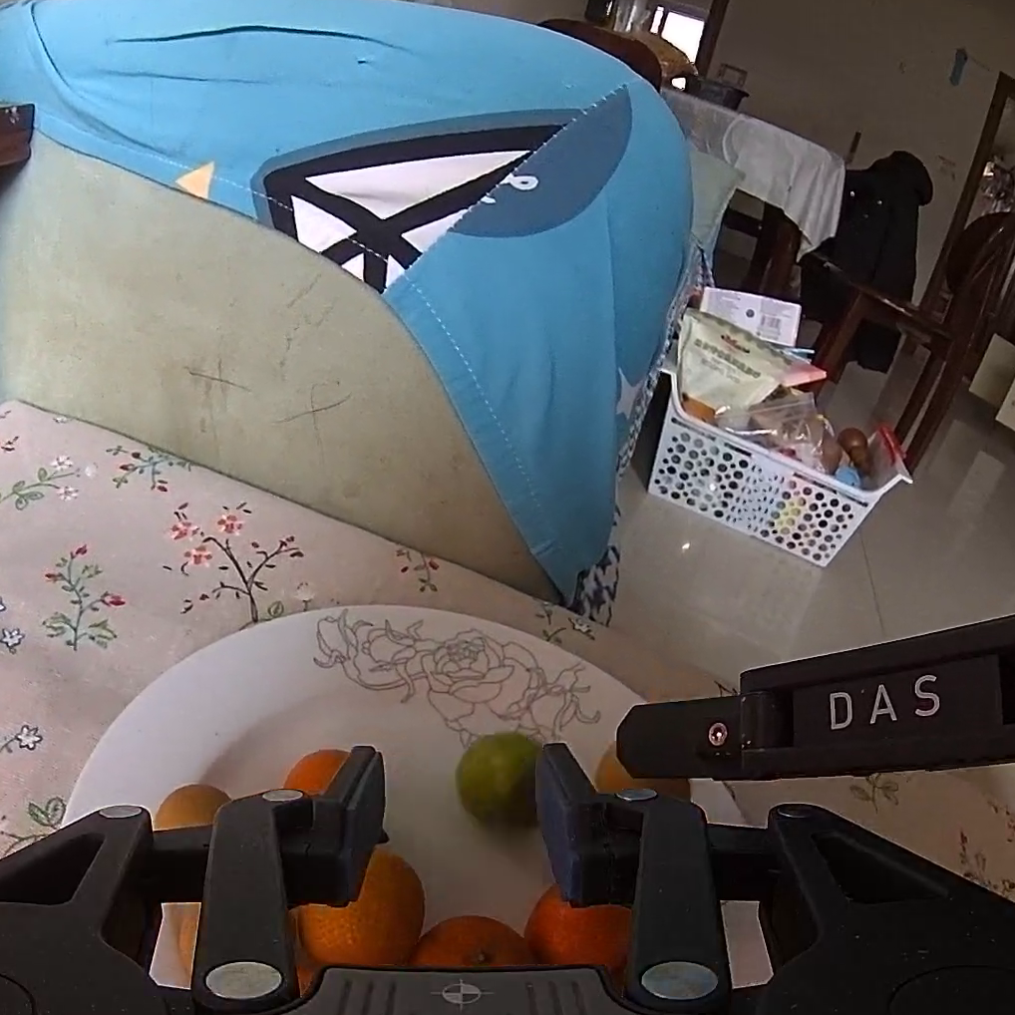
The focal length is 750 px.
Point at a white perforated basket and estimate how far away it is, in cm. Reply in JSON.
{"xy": [714, 474], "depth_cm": 112.6}
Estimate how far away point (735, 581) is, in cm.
109.3
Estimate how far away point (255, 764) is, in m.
0.21
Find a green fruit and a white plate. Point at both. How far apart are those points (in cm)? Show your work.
Green fruit: at (499, 766), depth ≈ 20.9 cm
White plate: at (410, 685), depth ≈ 24.7 cm
Offset across the image ≈ 3.3 cm
Depth offset = 24.7 − 20.9 = 3.8 cm
Total distance = √(offset across the image² + depth offset²) = √(3.3² + 3.8²) = 5.0 cm
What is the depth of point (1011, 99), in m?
2.79
